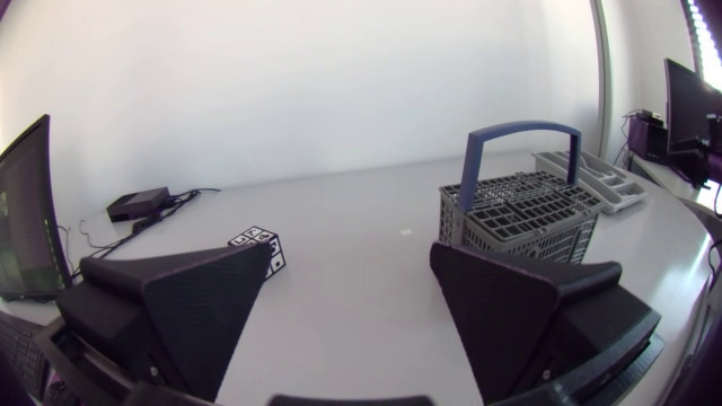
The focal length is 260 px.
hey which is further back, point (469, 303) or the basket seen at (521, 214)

The basket seen at (521, 214) is more distant.

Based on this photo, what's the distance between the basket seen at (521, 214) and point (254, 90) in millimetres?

727 mm

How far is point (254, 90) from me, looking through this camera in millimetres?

Depth: 689 mm.

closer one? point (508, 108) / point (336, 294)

Point (336, 294), I think.

